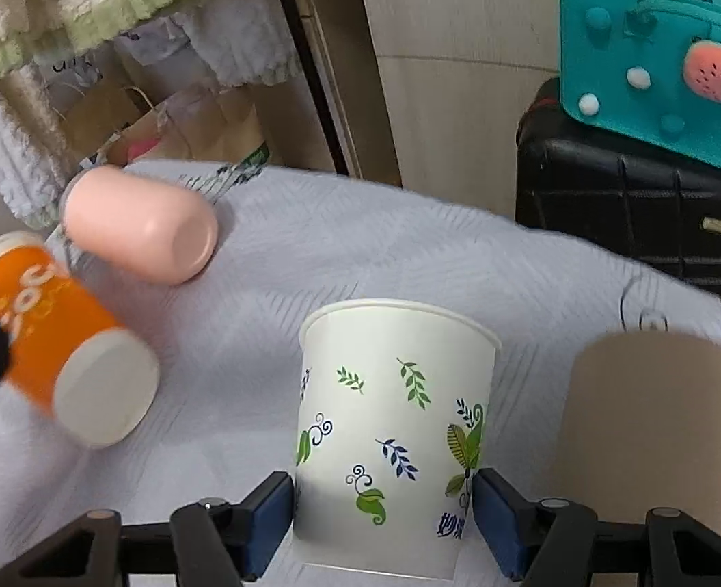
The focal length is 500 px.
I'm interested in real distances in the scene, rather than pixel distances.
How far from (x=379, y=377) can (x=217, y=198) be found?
249 mm

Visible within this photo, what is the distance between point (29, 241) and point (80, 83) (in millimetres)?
1151

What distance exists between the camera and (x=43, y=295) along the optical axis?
0.762 feet

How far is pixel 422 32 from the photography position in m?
0.73

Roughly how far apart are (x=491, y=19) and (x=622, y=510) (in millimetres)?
727

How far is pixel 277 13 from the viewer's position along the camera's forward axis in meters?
0.82

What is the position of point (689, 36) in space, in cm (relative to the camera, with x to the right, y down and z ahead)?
(32.0, -27.3, 38.6)

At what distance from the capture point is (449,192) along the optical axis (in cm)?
99.8

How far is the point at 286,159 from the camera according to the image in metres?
1.17

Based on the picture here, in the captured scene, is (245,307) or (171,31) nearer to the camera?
(245,307)

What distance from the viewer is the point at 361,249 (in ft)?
0.95

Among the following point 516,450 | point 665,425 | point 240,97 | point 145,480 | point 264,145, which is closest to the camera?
point 665,425

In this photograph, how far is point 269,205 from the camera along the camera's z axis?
12.71 inches

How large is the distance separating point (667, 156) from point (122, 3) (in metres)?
0.67

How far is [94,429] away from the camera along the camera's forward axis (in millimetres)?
221

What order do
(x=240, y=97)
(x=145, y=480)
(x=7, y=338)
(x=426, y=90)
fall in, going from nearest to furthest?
(x=7, y=338) < (x=145, y=480) < (x=426, y=90) < (x=240, y=97)

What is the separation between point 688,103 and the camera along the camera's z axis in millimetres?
449

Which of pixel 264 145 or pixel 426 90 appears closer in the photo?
pixel 426 90

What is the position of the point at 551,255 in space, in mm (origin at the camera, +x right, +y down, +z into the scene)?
(102, -22, 262)

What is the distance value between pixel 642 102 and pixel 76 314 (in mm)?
575

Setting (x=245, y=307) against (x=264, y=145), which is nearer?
(x=245, y=307)

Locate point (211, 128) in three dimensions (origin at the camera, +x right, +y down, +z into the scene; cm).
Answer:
(-28.6, -32.6, 92.7)

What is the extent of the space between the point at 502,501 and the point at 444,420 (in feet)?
0.10
